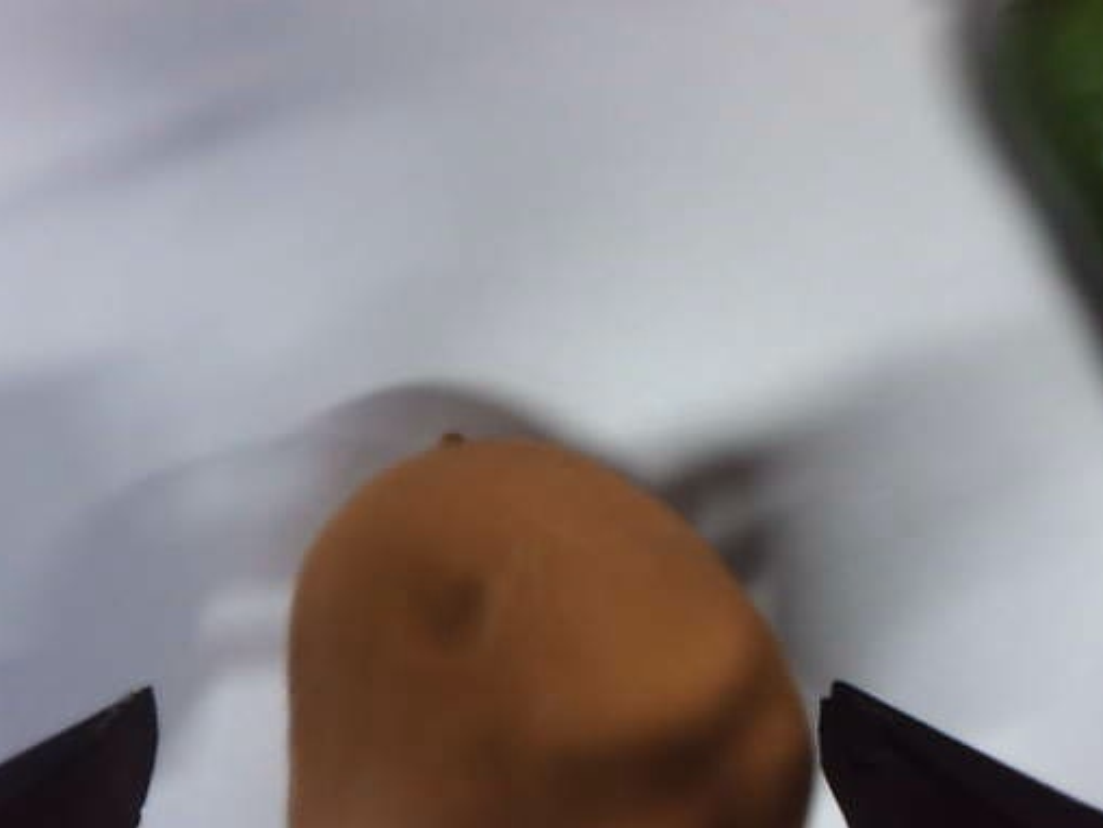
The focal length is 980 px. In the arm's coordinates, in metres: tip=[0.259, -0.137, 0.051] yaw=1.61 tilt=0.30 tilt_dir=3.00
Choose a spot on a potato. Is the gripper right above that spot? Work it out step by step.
Potato: at (542, 759)
Where the gripper would land: (492, 720)
Error right in the picture ≈ 0.003 m
Error up in the picture ≈ 0.004 m
Picture right, in the arm's axes = (cos(yaw), sin(yaw)) = (cos(1.61), sin(1.61)) = (-0.039, 0.999)
Picture up, in the arm's axes = (-sin(yaw), cos(yaw)) = (-0.999, -0.039)
Move = error right × picture right + error up × picture up = 0.003 × (-0.039, 0.999) + 0.004 × (-0.999, -0.039) = (-0.004, 0.003) m
New position = tip + move = (0.259, -0.137) + (-0.004, 0.003) = (0.255, -0.134) m
Length of the move = √((-0.004)² + 0.003²) = 0.005 m
Lined up (within 0.02 m)? 0.005 < 0.02, so yes
